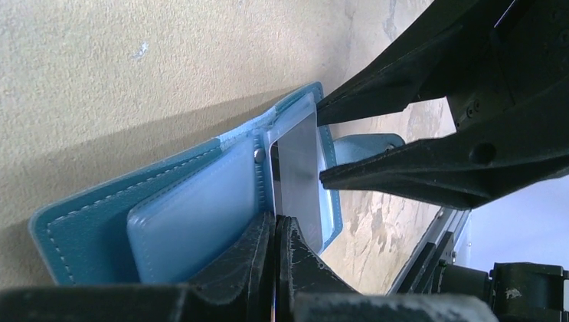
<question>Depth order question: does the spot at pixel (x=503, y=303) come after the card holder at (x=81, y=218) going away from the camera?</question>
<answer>Yes</answer>
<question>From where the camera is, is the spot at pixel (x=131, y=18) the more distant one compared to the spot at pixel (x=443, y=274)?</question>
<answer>No</answer>
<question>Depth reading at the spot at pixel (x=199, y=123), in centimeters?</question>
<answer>13.4 cm</answer>
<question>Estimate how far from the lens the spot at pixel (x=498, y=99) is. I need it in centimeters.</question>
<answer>14.9 cm</answer>
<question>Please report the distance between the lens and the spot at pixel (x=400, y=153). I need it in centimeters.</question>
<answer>14.3 cm</answer>
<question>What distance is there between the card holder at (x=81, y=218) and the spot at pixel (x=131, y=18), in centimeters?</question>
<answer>6.6 cm</answer>
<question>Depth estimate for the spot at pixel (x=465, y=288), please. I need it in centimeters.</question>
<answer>40.3 cm</answer>
